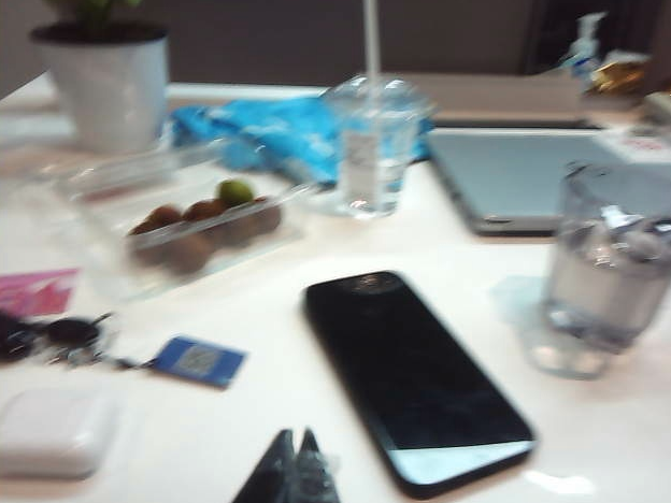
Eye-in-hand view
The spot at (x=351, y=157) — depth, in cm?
43.0 cm
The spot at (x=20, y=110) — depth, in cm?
68.1 cm
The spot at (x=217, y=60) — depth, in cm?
75.0 cm
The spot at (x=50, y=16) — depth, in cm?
76.1 cm
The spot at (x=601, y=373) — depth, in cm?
30.4 cm
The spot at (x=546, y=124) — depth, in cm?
75.1 cm
